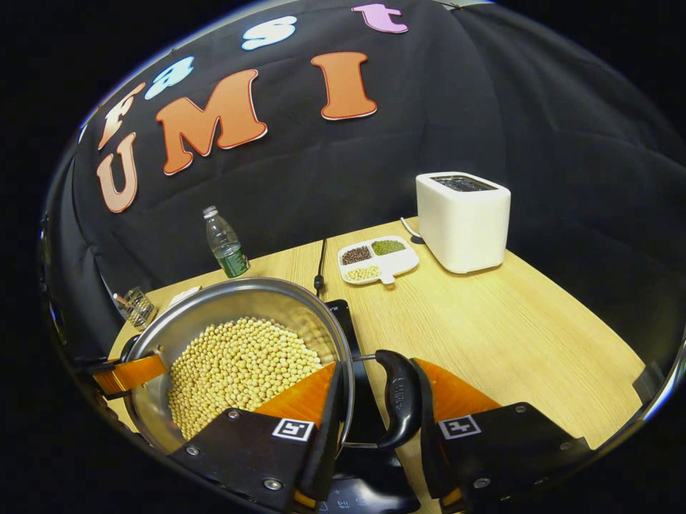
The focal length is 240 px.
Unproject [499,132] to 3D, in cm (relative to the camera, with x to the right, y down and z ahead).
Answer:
(53.9, -52.5, 56.0)

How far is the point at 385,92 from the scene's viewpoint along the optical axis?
49.1cm

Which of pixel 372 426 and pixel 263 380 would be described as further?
pixel 263 380

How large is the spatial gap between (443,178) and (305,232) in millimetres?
451

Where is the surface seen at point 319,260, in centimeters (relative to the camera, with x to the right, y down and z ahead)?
(-5.5, 0.8, 53.7)

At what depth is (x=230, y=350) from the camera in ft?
0.680

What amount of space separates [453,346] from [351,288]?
0.211m

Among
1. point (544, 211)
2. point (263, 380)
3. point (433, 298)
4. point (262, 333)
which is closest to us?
point (263, 380)

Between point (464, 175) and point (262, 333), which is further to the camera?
point (464, 175)

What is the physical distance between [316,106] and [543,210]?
836mm

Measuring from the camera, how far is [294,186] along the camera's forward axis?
2.022 ft

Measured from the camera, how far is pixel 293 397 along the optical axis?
0.307ft

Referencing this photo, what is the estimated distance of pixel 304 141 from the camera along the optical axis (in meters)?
0.551

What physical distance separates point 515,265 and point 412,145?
492 mm

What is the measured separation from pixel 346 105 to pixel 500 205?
518 millimetres

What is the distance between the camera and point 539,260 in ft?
2.105

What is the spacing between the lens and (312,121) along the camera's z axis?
0.522m

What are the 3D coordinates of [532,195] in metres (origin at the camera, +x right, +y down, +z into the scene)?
(0.669, -0.265, 0.586)

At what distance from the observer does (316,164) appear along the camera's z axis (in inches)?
23.31

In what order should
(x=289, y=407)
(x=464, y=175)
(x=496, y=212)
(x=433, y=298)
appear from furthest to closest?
(x=464, y=175) > (x=433, y=298) > (x=496, y=212) > (x=289, y=407)

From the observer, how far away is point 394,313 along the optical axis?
0.318 meters

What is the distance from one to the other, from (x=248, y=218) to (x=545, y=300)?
739 millimetres

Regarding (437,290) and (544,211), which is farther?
(544,211)
